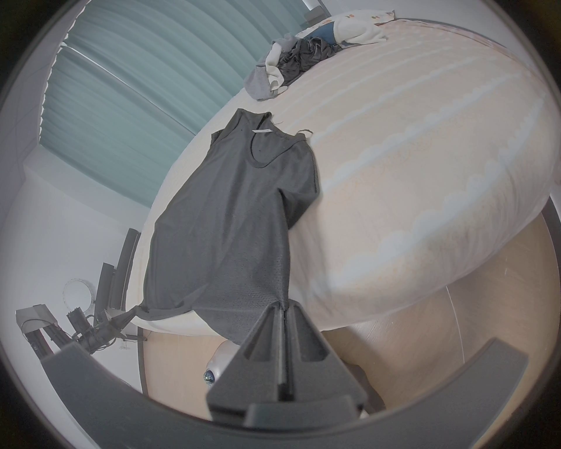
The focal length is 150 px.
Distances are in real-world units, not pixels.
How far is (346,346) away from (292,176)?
50.9 cm

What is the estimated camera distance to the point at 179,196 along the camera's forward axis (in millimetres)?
458

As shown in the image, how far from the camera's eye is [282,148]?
0.200 meters

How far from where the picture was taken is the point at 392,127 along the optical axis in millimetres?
115

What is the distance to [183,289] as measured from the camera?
0.230 m

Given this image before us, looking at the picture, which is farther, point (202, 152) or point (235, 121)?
point (202, 152)

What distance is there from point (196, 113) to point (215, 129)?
1128 mm

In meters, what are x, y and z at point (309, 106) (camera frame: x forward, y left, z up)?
(0.222, -0.051, 0.204)

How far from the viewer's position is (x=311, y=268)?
118 millimetres

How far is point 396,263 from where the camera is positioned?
0.087 m

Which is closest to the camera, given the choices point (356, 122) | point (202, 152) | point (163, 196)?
point (356, 122)

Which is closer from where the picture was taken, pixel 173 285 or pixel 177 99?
pixel 173 285

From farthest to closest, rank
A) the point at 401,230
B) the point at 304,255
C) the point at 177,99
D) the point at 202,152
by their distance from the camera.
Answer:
1. the point at 177,99
2. the point at 202,152
3. the point at 304,255
4. the point at 401,230

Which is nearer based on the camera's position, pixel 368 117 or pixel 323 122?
pixel 368 117

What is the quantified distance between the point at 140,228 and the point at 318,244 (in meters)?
2.894

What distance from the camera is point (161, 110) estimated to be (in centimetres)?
108.5

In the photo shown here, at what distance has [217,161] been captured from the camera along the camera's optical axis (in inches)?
13.93

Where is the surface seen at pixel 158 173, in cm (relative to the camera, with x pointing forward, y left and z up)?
(169.4, 168.2, 70.5)

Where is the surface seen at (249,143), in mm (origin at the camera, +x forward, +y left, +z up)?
(272, 59, 157)

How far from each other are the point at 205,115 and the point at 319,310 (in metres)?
1.885

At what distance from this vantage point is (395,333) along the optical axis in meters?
0.306

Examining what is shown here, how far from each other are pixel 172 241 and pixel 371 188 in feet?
1.413

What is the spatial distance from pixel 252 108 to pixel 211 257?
0.467m
